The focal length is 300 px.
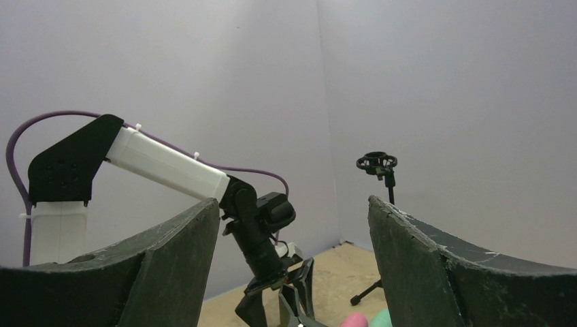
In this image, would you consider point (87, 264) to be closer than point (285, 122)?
Yes

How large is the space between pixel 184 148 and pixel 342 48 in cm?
54.5

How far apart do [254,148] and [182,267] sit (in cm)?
76.7

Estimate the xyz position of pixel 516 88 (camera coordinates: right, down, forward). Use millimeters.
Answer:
(416, -148, 545)

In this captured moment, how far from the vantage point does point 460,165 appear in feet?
2.159

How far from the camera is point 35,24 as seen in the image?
22.95 inches

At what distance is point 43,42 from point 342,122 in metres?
0.758

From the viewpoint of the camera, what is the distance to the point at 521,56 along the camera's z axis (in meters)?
0.531

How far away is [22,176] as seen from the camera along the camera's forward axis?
1.904 ft

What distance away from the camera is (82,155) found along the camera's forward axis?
36.5 cm

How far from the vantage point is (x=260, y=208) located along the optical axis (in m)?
0.535

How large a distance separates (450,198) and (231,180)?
0.514 meters

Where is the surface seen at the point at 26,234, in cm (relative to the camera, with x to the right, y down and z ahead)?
(-33.6, 8.4, 36.7)

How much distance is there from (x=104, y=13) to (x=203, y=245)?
0.746m

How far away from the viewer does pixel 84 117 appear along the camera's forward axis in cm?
63.0

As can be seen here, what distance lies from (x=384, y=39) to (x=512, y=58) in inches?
12.10

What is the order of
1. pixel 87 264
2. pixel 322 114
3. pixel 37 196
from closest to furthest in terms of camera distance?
pixel 87 264 < pixel 37 196 < pixel 322 114

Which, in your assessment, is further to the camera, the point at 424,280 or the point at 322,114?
the point at 322,114

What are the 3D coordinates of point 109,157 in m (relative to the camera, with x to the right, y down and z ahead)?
(-0.247, -0.014, 0.391)

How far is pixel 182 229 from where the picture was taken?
10.2cm

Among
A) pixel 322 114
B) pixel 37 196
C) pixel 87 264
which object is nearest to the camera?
pixel 87 264

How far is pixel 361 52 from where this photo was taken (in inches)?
32.76

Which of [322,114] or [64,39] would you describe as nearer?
[64,39]
